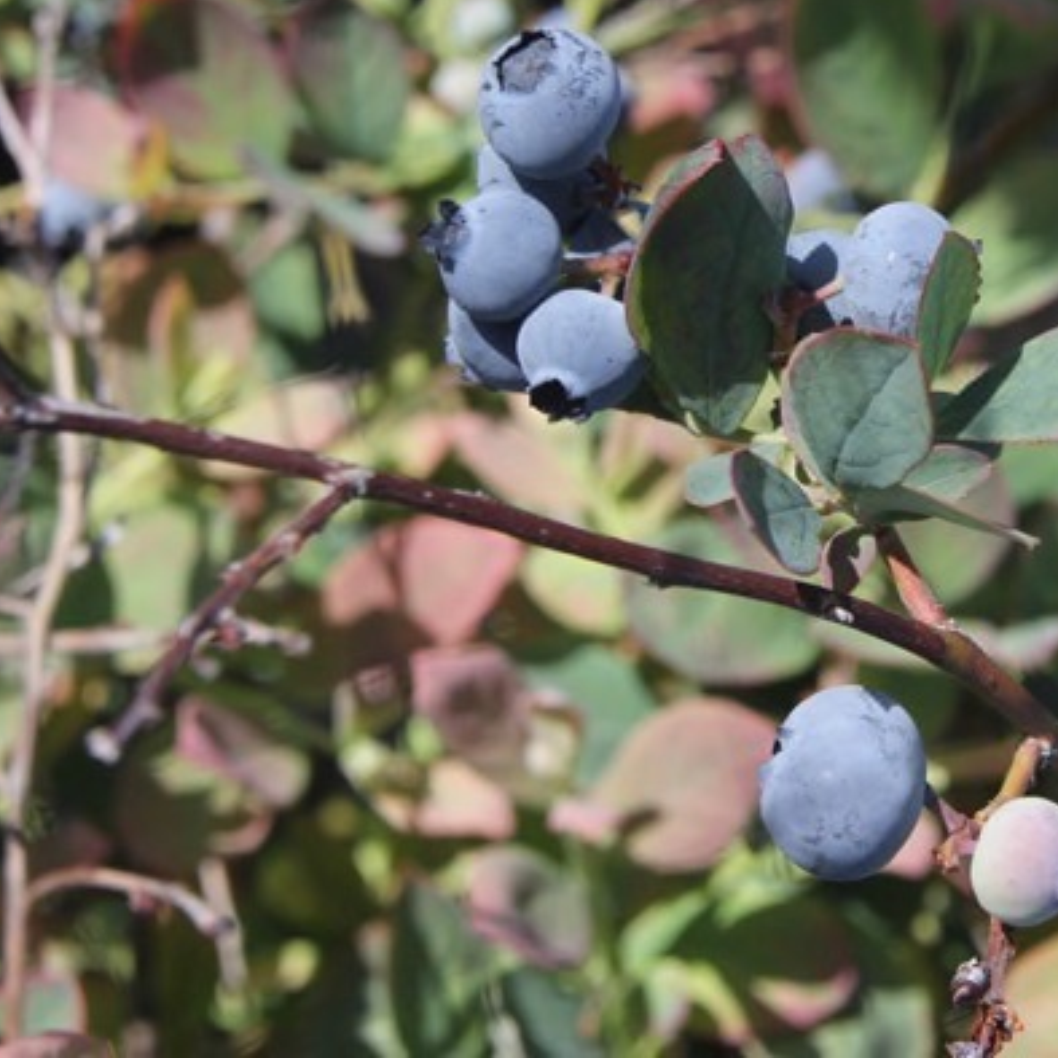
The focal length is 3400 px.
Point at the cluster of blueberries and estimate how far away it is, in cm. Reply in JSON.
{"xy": [584, 224], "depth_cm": 26.4}
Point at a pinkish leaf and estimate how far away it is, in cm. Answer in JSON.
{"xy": [686, 782], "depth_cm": 32.5}
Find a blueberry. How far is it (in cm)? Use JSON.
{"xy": [844, 782], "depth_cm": 24.6}
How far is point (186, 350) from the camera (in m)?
0.37
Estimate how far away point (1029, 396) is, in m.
0.25
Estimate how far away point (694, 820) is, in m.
0.33
